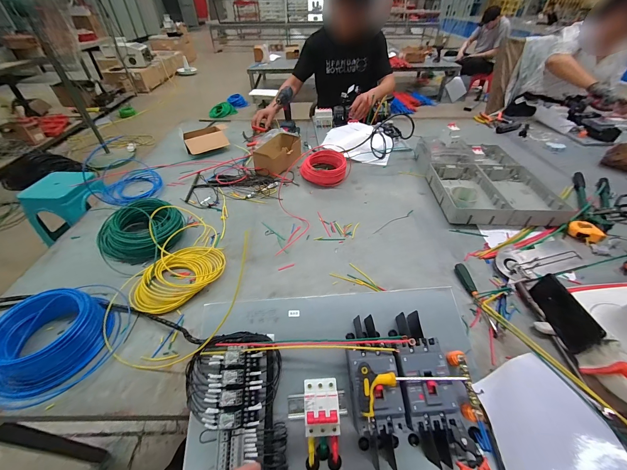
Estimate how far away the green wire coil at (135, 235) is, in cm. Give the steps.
Edge pixels: (97, 232), (182, 232)
Actual size parallel to the image plane: about 24.9 cm
Size in pixels = 182 - 97 = 85 px
Focal length: about 260 px
Distance from the camera = focal length * actual size / size in pixels = 260 * 24.9 / 85 = 76.2 cm
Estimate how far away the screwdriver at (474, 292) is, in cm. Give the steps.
Edge pixels: (456, 264), (498, 335)
Actual size parallel to the image plane: about 19.9 cm
Size in pixels = sqrt((498 - 456)^2 + (335 - 264)^2) = 82 px
Distance from the camera = focal length * actual size / size in pixels = 260 * 19.9 / 82 = 63.1 cm
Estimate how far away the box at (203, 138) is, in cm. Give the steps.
Edge pixels: (184, 145), (225, 135)
Actual size parallel to the image plane: about 19.9 cm
Size in pixels = sqrt((225 - 184)^2 + (145 - 135)^2) = 42 px
Distance from the camera = focal length * actual size / size in pixels = 260 * 19.9 / 42 = 123.2 cm
